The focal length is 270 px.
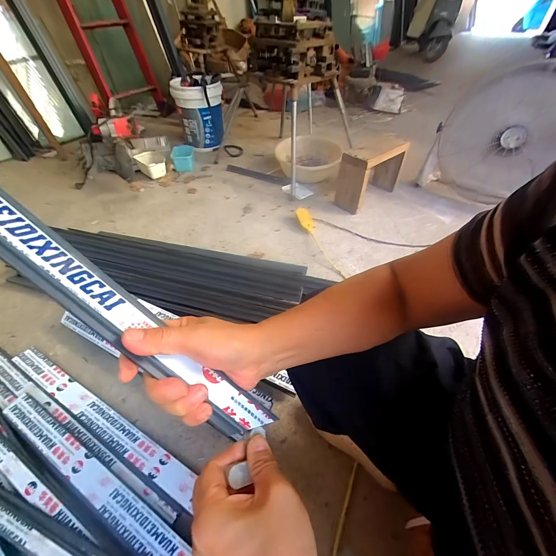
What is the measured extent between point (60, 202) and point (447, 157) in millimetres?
1982

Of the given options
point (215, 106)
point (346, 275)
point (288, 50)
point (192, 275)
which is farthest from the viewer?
point (215, 106)

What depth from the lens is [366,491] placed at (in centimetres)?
59.2

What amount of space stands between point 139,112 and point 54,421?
2538 millimetres

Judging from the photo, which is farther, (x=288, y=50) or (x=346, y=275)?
(x=288, y=50)

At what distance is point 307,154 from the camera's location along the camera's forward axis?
164.7 centimetres

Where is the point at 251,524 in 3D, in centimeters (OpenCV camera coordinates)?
(-1.8, 16.2, 18.0)

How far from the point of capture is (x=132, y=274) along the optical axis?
91.0 centimetres

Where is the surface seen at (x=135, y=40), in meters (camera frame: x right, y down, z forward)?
(-1.035, -1.732, 1.990)

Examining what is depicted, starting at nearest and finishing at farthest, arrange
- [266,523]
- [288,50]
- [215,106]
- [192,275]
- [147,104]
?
[266,523] → [192,275] → [288,50] → [215,106] → [147,104]

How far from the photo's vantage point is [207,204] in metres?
1.397

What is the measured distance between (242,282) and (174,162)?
110.5 centimetres

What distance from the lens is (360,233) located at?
124.1 centimetres

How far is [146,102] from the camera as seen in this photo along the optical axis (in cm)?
231.5

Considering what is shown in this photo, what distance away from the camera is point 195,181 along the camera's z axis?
154.0 centimetres

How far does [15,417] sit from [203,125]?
1.703 metres

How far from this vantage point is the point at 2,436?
0.606m

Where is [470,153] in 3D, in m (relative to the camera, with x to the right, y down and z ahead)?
(0.974, -0.628, 1.384)

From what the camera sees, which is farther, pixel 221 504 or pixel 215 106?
pixel 215 106

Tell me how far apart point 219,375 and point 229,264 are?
27.23 inches

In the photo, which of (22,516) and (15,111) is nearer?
(22,516)

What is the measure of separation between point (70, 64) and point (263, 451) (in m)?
2.917

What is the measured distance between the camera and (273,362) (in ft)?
0.891
